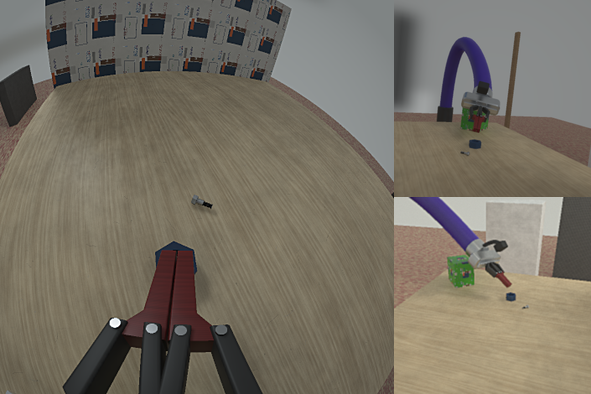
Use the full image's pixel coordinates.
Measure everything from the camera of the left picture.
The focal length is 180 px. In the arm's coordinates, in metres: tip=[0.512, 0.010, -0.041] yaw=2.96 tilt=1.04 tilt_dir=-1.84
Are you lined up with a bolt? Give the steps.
Bolt: pixel (200, 202)
Spot straight below the gripper: (174, 275)
Error right in the picture ~ 0.024 m
Error up in the picture ~ 0.076 m
Picture right, in the arm's axes = (cos(yaw), sin(yaw)) = (cos(2.96), sin(2.96)) = (-0.984, 0.181)
Picture up, in the arm's axes = (-sin(yaw), cos(yaw)) = (-0.181, -0.984)
Move = error right * picture right + error up * picture up = 0.024 * (-0.984, 0.181) + 0.076 * (-0.181, -0.984) = (-0.037, -0.070) m
Target = tip + move = (0.512, 0.010) + (-0.037, -0.070) = (0.475, -0.060) m
Distance to move = sqrt((-0.037)**2 + (-0.070)**2) = 0.079 m
Lined up (within 0.02 m)? 0.079 >= 0.02, so no
